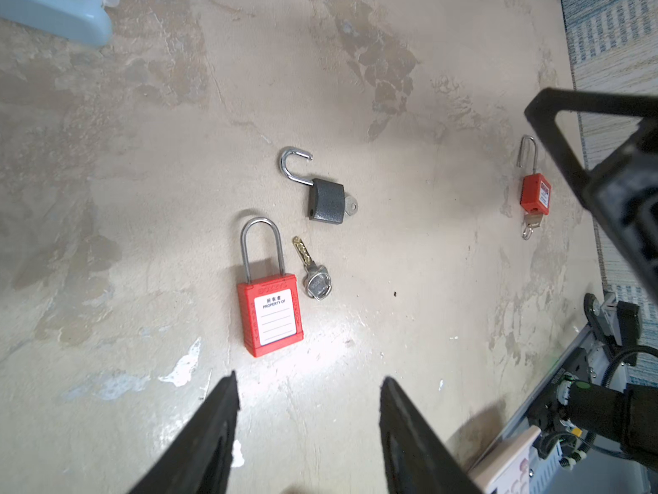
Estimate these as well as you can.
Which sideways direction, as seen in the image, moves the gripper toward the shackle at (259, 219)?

left

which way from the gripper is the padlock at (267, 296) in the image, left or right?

left

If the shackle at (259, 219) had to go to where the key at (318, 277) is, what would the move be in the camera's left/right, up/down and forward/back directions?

right by 4.4 cm, then down by 4.4 cm, then forward by 2.5 cm

